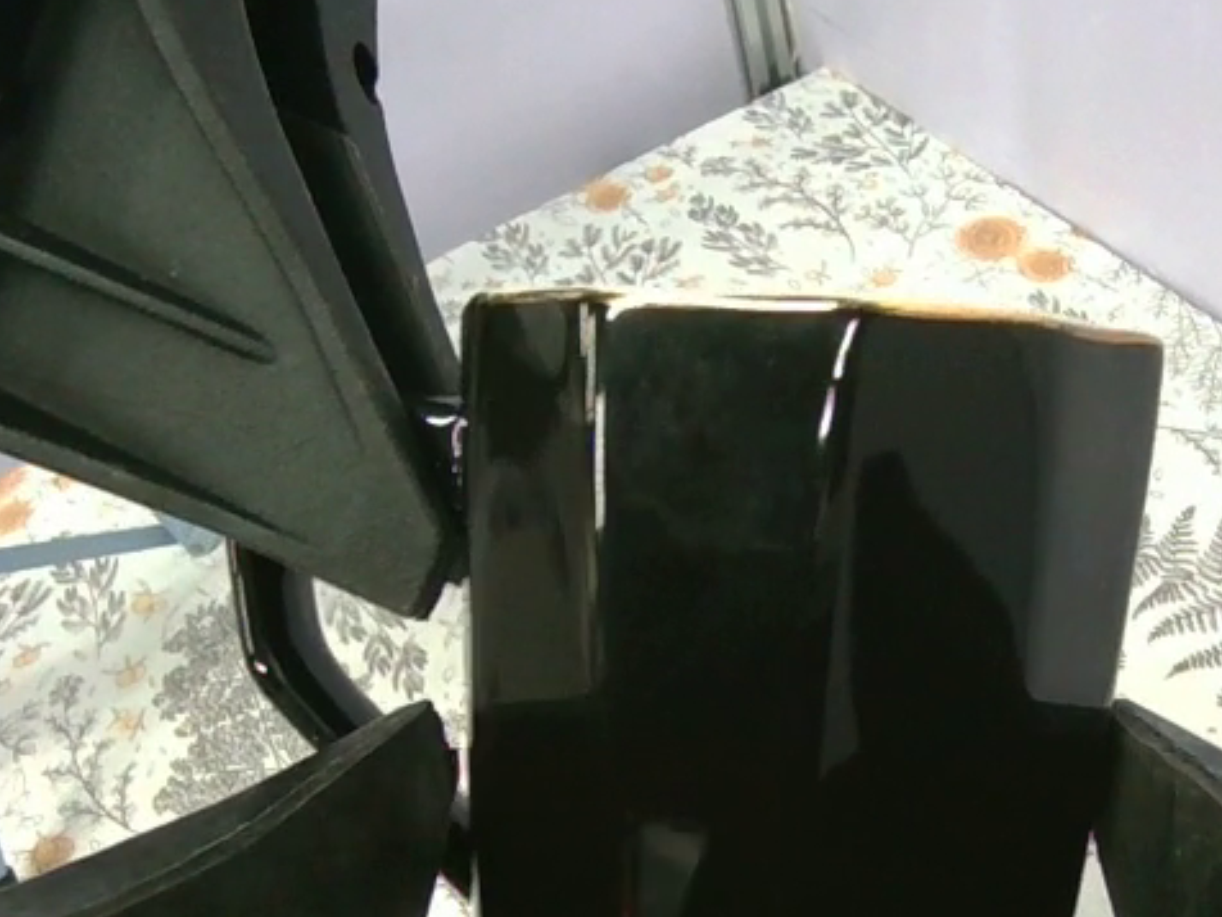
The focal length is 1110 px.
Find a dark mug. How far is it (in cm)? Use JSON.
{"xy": [809, 491], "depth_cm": 10.0}
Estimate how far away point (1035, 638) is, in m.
0.113
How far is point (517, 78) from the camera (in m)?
0.723
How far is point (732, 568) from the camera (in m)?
0.104
